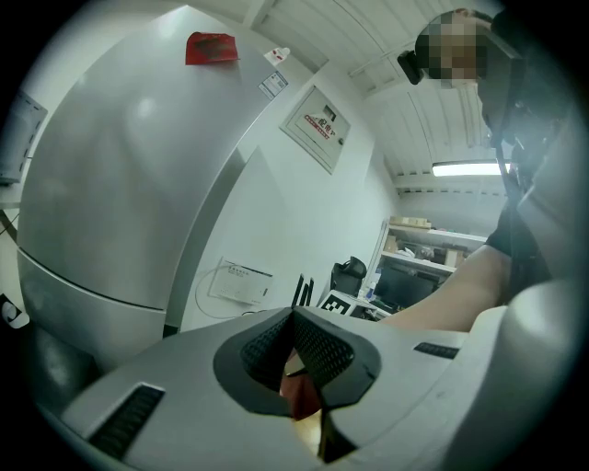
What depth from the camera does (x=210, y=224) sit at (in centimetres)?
71.3

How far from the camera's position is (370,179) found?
1.631m

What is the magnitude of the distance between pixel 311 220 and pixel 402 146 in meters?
2.009

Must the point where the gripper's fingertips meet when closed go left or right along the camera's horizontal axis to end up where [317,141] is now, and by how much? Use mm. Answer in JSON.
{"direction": "right", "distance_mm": 155}

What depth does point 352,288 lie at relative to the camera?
4.069 ft

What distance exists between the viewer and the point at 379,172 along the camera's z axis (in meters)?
1.765

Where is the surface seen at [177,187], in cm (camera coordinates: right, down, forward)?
(-26.8, -11.1, 25.4)

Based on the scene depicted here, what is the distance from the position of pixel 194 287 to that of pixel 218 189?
0.542 metres

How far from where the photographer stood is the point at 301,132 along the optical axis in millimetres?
751

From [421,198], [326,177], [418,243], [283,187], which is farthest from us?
[421,198]

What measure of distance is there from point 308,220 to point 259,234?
0.331m

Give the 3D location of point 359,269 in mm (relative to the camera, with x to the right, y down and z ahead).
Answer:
(629, 331, 1240)

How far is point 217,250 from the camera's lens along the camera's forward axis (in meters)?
0.618

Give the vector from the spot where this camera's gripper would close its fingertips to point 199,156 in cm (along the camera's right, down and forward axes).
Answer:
(-23.5, -24.3, 15.8)

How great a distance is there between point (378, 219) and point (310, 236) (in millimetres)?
1531

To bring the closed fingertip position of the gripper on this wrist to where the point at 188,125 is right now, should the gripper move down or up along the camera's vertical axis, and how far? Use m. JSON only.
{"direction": "up", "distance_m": 0.312}

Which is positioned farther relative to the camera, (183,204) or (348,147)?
(348,147)

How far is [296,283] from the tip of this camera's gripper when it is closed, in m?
0.846

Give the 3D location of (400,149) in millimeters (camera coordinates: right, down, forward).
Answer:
(1603, -1295, 1574)

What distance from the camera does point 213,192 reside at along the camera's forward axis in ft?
2.301

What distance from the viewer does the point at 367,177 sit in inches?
62.30

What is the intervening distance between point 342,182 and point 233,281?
100.9cm

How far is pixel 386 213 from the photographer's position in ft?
6.723

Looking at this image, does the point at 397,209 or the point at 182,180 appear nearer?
the point at 182,180

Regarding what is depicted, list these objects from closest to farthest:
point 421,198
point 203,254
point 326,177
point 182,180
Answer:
point 182,180
point 203,254
point 326,177
point 421,198

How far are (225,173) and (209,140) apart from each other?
500mm

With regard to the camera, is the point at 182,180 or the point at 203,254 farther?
the point at 203,254
